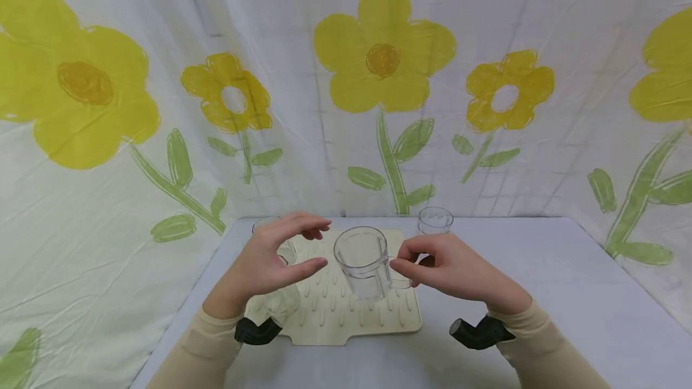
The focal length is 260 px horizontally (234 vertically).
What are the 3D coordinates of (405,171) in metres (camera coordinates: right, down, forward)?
(0.147, -0.068, 0.678)

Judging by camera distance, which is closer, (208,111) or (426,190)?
(208,111)

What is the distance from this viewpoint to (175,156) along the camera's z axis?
1.748 feet

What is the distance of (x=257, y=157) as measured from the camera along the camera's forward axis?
2.119 feet

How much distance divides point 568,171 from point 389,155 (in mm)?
448

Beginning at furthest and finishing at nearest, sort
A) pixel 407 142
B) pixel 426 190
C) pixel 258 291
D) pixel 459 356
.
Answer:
1. pixel 426 190
2. pixel 407 142
3. pixel 459 356
4. pixel 258 291

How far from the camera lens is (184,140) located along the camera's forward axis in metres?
0.56

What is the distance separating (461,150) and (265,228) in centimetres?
50.5

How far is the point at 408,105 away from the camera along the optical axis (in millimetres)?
565

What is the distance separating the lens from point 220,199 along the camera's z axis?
2.250 ft

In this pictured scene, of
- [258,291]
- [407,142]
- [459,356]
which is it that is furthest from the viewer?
[407,142]

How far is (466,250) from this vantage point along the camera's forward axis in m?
0.33

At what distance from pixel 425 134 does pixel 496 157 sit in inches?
7.73

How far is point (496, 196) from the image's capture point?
2.320 ft

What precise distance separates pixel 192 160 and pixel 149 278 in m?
0.28

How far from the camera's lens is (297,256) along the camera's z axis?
653 millimetres

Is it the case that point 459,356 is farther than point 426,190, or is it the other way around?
point 426,190

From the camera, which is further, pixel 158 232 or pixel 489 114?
pixel 489 114

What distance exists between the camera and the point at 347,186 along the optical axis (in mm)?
716

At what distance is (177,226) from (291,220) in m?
0.33

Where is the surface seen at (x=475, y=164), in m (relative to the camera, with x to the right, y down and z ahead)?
(0.316, -0.084, 0.646)

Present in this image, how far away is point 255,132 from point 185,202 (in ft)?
0.77

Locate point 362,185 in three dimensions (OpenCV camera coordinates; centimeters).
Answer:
(3.4, -2.9, 70.5)
